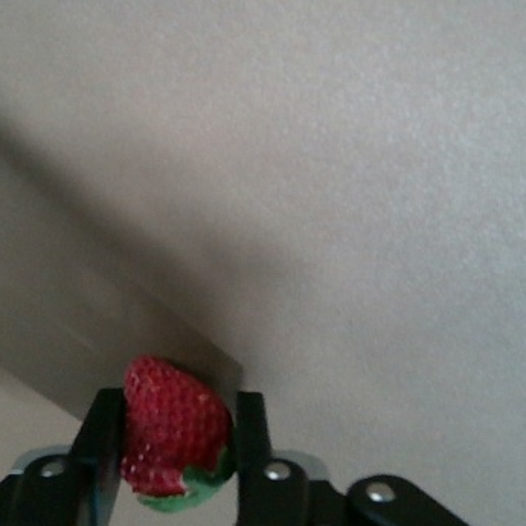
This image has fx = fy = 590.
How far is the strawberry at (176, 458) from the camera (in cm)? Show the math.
Physical size ≈ 3.3 cm
Endpoints: (175, 512), (180, 371)
Size in the image = sqrt((180 - 175)^2 + (512 - 371)^2) = 141 px
Distance from the camera = focal length * physical size / size in the image = 590 * 3.3 / 141 = 13.8 cm
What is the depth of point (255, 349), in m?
0.154
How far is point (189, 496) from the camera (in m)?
0.139
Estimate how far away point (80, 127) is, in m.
0.134
